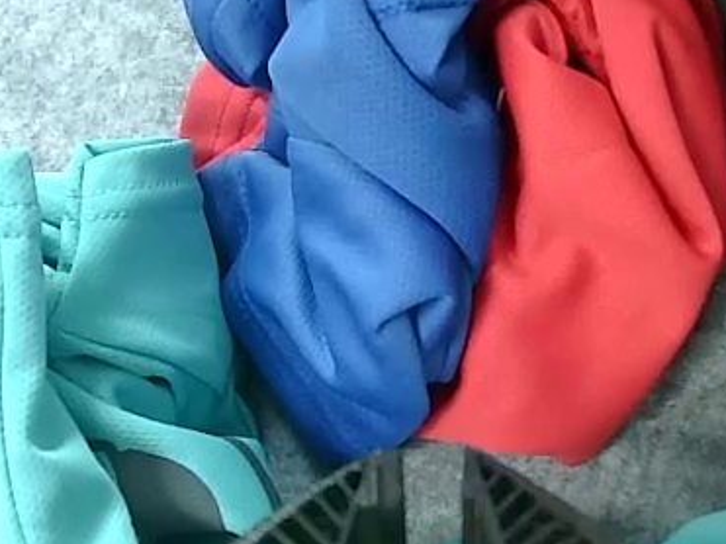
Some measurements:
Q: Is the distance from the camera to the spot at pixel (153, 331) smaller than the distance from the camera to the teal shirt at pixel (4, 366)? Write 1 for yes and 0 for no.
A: 0
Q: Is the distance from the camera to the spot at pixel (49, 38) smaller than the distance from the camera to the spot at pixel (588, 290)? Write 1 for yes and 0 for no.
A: 0
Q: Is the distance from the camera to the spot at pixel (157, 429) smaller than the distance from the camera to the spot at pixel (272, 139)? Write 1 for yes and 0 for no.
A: 1
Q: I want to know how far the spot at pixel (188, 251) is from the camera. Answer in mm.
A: Around 226 millimetres.
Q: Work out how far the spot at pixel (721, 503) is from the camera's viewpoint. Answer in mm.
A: Approximately 202 millimetres.
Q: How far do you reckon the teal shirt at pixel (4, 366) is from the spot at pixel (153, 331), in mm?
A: About 41 millimetres.
